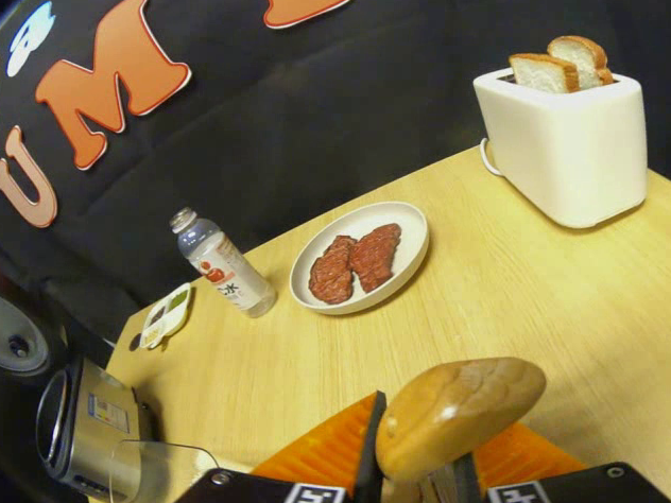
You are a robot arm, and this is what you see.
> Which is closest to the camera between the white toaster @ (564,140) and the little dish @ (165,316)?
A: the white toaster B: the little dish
A: the white toaster
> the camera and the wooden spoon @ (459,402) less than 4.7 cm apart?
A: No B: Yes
A: No
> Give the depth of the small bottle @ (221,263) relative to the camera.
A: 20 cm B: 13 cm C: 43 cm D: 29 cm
C: 43 cm
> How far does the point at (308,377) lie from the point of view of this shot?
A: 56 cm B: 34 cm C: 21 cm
B: 34 cm
